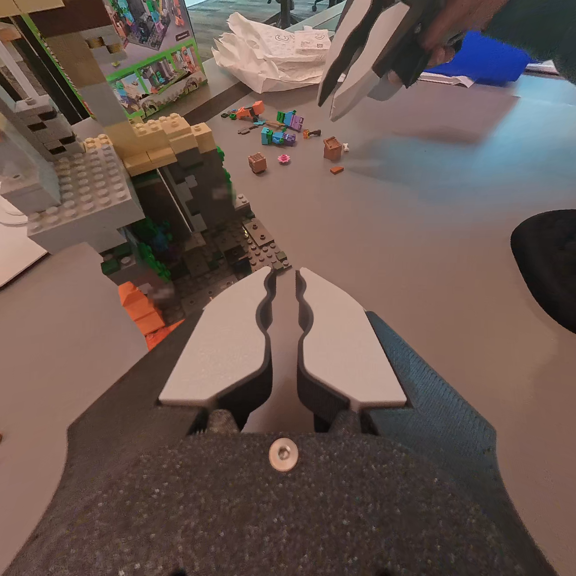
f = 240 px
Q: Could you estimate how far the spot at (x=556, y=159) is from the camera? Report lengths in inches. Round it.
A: 11 inches
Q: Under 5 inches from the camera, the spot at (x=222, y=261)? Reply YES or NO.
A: NO
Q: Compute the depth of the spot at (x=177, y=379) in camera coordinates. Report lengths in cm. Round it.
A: 7 centimetres
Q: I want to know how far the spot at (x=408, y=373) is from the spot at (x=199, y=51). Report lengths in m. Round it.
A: 3.90 metres
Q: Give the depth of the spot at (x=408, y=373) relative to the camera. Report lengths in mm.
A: 71 millimetres
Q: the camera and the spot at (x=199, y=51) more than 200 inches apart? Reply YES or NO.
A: NO
